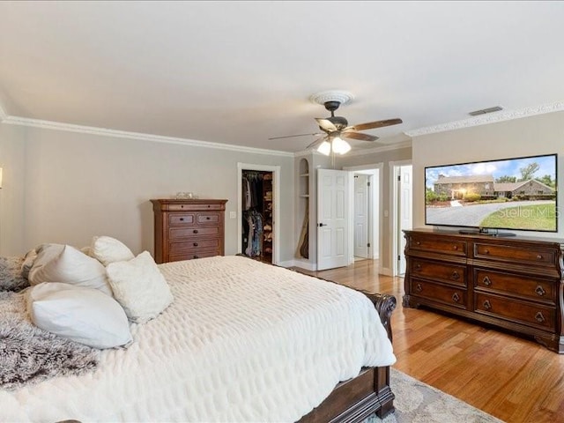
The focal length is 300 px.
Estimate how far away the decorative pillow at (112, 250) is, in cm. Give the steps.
Edges: (94, 237), (127, 260)
True span: about 23.2 cm
Apparent span = sqrt((127 - 94)^2 + (260 - 237)^2) = 40 px
Distance = focal length * true span / apparent span = 300 * 23.2 / 40 = 174.0 cm
